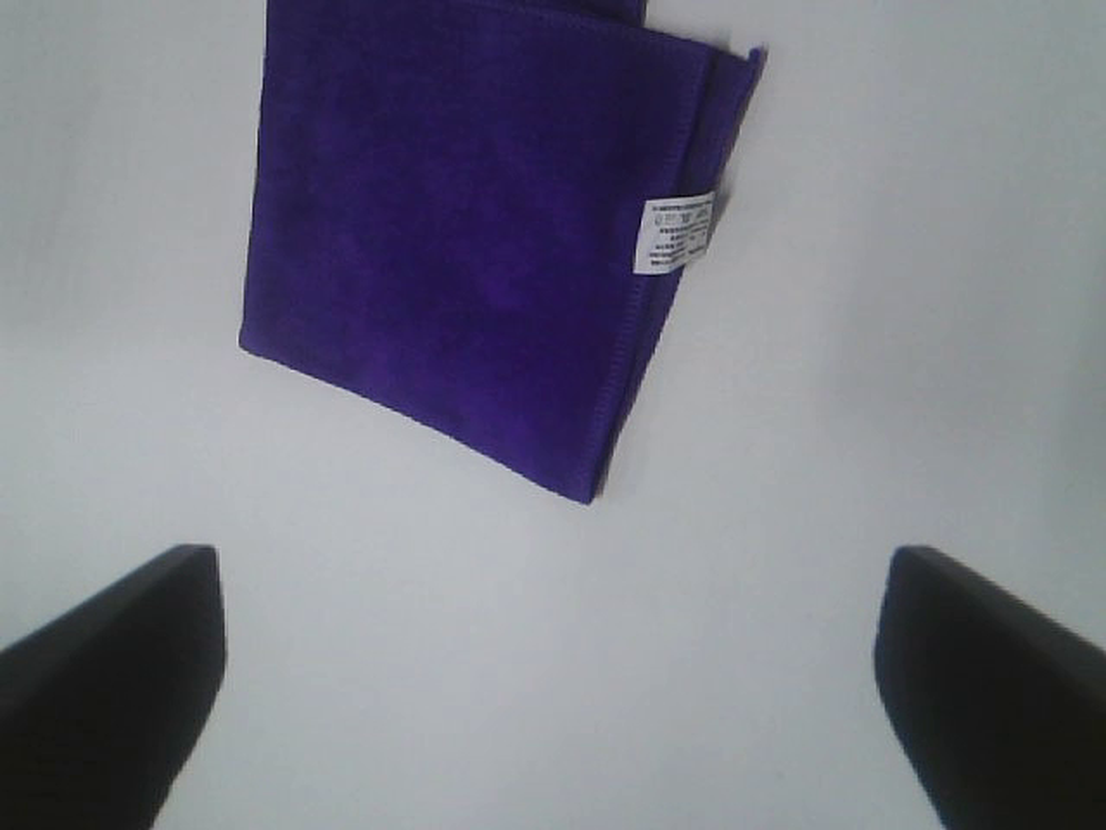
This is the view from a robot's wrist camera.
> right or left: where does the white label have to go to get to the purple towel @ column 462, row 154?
left
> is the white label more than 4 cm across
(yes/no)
No.
